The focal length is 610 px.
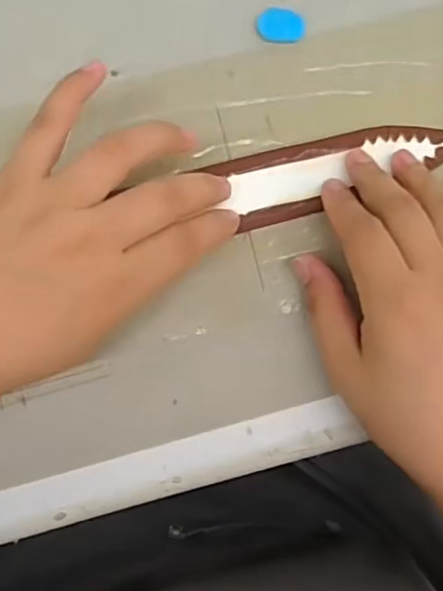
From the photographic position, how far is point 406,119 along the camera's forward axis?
12.23 inches

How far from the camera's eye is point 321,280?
285 millimetres

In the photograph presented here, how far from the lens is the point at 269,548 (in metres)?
0.313

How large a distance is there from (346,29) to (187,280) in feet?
0.496

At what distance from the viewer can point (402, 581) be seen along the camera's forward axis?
0.261 m

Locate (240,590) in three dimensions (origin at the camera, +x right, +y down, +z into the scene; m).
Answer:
(0.009, 0.134, 0.275)

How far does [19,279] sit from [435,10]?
244mm

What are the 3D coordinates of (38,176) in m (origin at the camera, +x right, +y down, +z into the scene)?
(-0.073, -0.047, 0.248)

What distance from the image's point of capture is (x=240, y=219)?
30.1cm

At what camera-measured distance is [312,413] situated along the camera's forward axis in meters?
0.296

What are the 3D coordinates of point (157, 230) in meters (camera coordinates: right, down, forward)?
(-0.026, -0.027, 0.255)

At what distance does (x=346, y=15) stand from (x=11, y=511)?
0.969 feet

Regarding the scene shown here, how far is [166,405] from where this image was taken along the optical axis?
0.979 ft

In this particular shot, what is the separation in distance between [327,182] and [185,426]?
13.9 centimetres

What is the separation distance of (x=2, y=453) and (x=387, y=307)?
194mm

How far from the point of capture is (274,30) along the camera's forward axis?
313 mm

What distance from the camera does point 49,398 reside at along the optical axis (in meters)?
0.302

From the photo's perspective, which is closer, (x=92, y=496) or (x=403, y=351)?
(x=403, y=351)

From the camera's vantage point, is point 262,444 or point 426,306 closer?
point 426,306

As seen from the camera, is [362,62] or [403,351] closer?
[403,351]

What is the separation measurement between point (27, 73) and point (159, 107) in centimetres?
6.6
